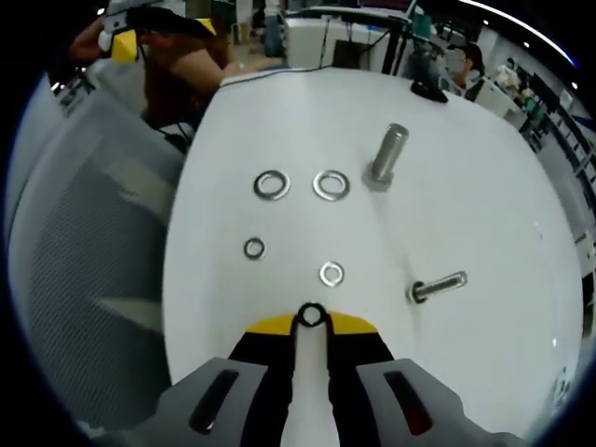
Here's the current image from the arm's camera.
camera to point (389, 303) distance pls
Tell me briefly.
Maybe 0.138 metres.
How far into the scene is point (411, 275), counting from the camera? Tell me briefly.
Maybe 0.148 metres.
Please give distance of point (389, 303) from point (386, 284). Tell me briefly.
Roughly 0.016 metres.
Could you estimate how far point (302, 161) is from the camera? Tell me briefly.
Estimated at 0.201 metres.
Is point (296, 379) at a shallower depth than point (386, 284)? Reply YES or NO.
YES
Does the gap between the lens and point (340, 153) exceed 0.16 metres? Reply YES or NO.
YES
